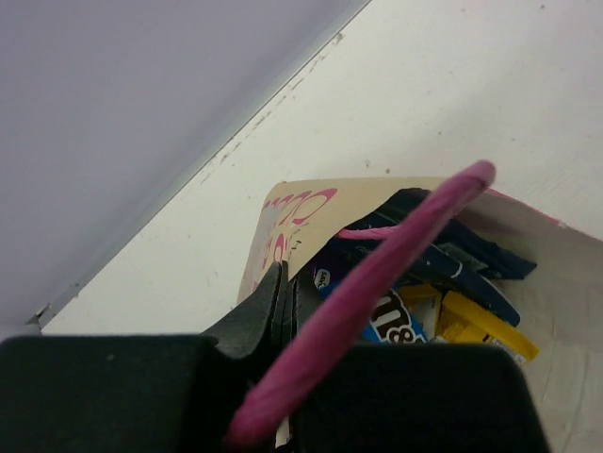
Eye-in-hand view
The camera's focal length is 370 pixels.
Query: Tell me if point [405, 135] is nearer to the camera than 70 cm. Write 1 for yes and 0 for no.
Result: 1
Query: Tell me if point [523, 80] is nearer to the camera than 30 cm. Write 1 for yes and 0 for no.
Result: 0
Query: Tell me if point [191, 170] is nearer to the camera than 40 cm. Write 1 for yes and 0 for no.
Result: 0
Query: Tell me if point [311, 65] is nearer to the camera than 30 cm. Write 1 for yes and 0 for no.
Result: 0
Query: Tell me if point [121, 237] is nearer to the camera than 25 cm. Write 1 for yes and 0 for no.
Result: 0
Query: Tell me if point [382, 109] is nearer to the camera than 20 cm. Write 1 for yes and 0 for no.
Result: 0
